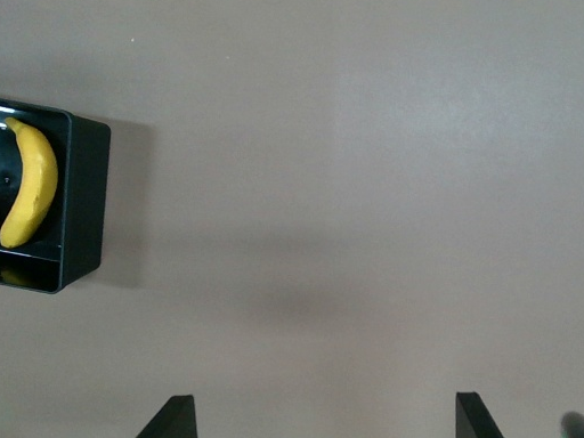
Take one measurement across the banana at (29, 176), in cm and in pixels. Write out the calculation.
Real size ≈ 15.9 cm
Opposite edges: (27, 239), (32, 126)
Apparent size = sqrt((32 - 27)^2 + (239 - 126)^2) = 113 px
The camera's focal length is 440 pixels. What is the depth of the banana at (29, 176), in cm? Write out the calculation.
Depth = focal length * real size / apparent size = 440 * 15.9 / 113 = 61.9 cm
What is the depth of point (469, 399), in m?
0.140
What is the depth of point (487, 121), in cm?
61.6
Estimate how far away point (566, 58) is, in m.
0.598
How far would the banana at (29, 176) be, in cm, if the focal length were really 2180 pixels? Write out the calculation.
Depth = focal length * real size / apparent size = 2180 * 15.9 / 113 = 306.7 cm
